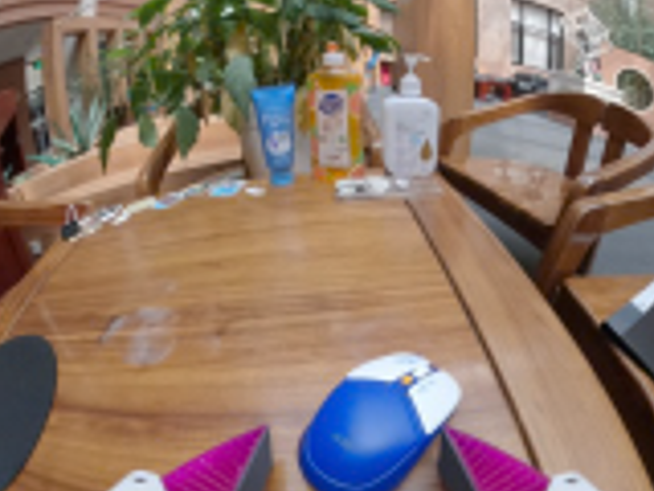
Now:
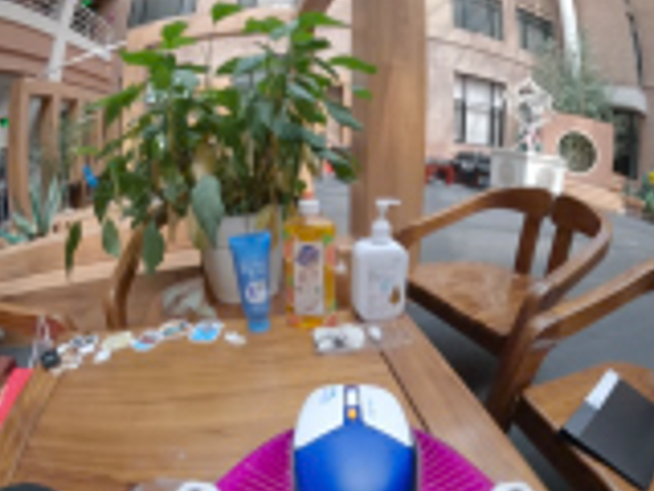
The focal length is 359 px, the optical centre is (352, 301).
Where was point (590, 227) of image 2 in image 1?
[641, 138]
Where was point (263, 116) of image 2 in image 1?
[296, 0]
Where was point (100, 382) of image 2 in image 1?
[113, 238]
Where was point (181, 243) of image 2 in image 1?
[222, 138]
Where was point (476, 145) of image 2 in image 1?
[533, 67]
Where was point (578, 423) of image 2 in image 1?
[622, 321]
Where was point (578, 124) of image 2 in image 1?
[636, 62]
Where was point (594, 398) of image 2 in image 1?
[640, 302]
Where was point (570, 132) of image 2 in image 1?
[628, 69]
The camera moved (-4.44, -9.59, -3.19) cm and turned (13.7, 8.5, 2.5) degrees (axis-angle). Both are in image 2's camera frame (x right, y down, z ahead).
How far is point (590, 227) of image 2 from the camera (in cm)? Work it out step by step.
Same point in image 1: (641, 138)
Lens distortion: too large to triangulate
Estimated depth ≈ 105.1 cm
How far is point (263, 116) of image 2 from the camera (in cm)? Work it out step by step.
Same point in image 1: (296, 0)
Lens distortion: too large to triangulate
Estimated depth ≈ 73.7 cm
